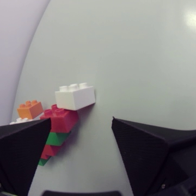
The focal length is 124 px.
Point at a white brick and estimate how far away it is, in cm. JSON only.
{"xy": [74, 97], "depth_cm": 12.0}
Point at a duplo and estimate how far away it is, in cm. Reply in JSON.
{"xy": [55, 122], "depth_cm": 12.5}
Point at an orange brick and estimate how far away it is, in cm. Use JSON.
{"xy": [30, 109], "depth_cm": 17.7}
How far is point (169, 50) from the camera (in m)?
0.09
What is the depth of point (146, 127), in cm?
7.2
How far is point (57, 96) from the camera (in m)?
0.13
